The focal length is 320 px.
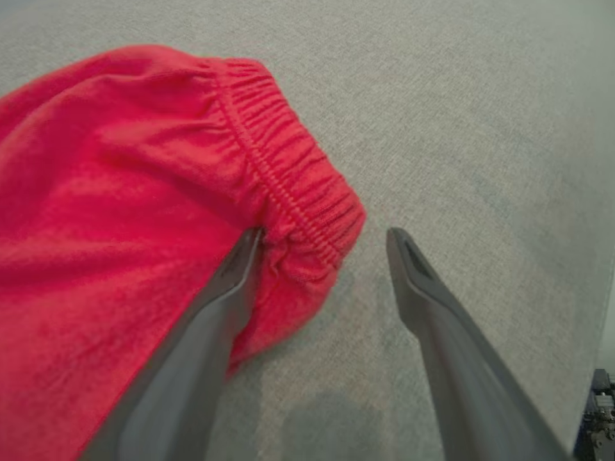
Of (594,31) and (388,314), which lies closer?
(388,314)

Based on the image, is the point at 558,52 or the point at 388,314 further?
the point at 558,52

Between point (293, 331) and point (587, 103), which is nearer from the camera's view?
point (293, 331)

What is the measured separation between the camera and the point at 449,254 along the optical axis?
0.454 ft

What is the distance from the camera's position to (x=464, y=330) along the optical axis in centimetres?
7.0

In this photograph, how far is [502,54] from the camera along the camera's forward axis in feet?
0.696

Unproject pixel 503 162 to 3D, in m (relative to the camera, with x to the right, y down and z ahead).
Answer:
(0.107, -0.037, 0.165)

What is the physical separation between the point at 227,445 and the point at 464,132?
185mm

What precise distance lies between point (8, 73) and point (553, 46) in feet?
1.177

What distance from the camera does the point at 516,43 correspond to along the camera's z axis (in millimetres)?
221

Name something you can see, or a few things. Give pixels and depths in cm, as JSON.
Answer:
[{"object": "red garment", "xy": [66, 225], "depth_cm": 11.4}]

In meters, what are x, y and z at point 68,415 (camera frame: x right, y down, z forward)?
(-0.075, 0.059, 0.098)

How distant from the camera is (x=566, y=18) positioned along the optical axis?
0.250 meters

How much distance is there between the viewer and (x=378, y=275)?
0.128 meters

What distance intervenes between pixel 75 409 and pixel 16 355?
0.027m

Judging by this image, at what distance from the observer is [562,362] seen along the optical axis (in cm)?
12.1

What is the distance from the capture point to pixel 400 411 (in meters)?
0.109
